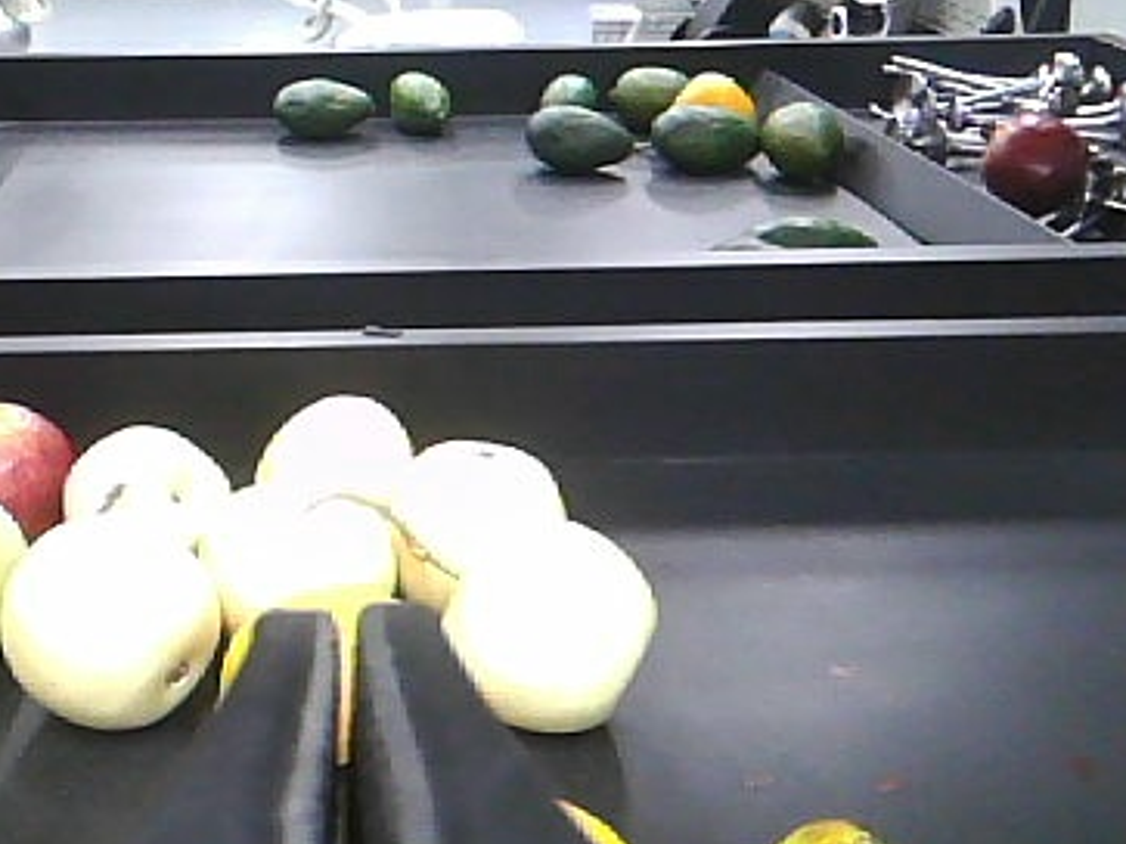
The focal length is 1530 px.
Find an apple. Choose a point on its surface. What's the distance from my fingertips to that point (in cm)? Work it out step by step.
Where the fingertips would meet: pixel (337, 721), depth ≈ 12.0 cm
Apple: pixel (110, 619), depth ≈ 58.1 cm
Forward = object depth − fingertip depth = 58.1 − 12.0 = 46.1 cm
Right of the fingertips ≈ -8.6 cm
Down from the fingertips ≈ 7.6 cm
Total distance = √(forward² + right² + down²) = √(46.1² + (-8.6)² + 7.6²) = 47.5 cm
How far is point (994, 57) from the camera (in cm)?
156.0
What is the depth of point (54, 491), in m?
0.728
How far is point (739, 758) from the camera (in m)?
0.583
